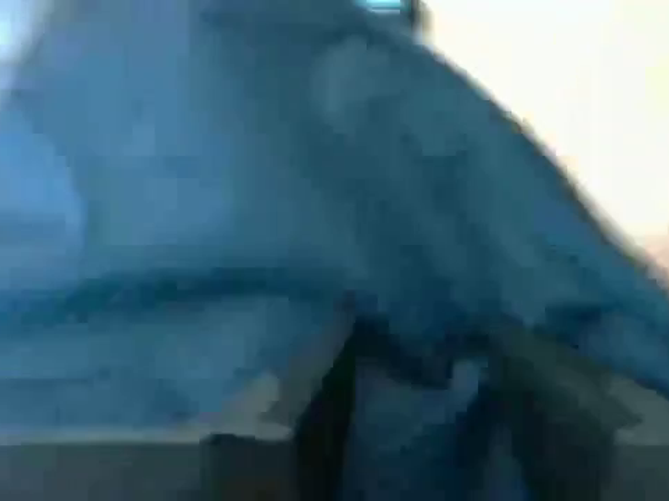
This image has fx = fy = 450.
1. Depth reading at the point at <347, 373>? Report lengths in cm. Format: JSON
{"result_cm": 9.4}
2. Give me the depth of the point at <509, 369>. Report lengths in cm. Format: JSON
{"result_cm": 8.7}
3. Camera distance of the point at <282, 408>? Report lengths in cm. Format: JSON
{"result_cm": 6.3}
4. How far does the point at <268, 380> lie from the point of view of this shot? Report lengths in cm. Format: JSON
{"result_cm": 7.3}
